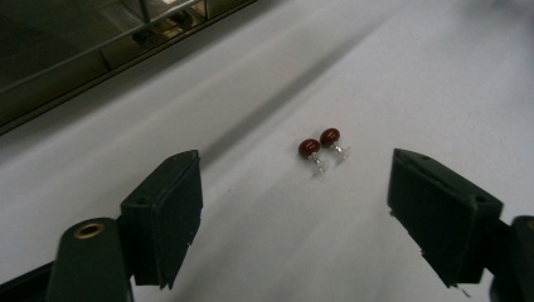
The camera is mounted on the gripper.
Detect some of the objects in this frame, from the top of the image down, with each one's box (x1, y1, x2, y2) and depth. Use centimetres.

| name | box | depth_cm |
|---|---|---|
| red bead stud earring | [320, 128, 350, 160] | 14.5 |
| red bead stud earring | [298, 138, 326, 174] | 14.4 |

